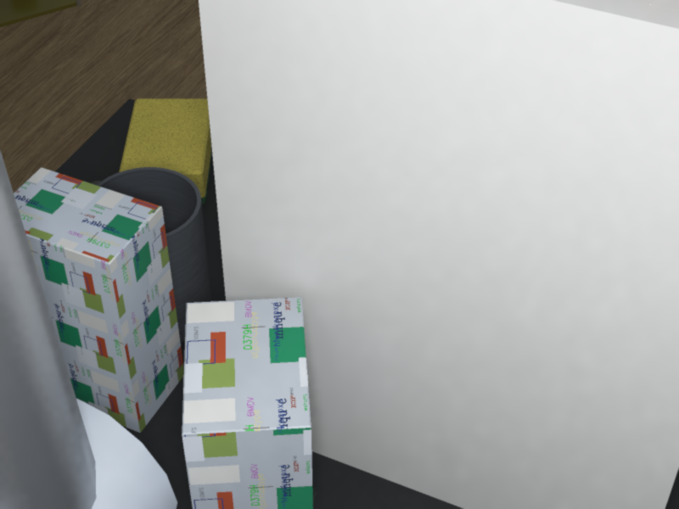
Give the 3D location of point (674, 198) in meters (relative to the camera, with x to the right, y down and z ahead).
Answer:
(0.159, -0.027, 0.542)

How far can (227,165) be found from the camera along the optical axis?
2.169 feet

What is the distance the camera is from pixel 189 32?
100.74 inches

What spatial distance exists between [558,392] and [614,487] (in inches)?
3.14

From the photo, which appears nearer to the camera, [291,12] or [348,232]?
[291,12]

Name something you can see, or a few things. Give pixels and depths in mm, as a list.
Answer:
- sponge (171, 138): 1016 mm

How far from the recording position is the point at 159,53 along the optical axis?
2495 mm

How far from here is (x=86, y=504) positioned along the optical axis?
0.600 metres

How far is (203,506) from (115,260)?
0.530 ft

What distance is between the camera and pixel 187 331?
67.9 cm

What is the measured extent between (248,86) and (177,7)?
6.910 ft

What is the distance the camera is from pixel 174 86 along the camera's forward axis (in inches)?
94.57

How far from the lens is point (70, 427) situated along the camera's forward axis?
1.864ft

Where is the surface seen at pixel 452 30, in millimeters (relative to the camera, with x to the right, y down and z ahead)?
(53, -105, 537)

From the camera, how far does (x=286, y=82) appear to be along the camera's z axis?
0.601m

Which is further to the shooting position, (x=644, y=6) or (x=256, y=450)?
(x=256, y=450)

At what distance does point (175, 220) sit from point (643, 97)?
46.7cm
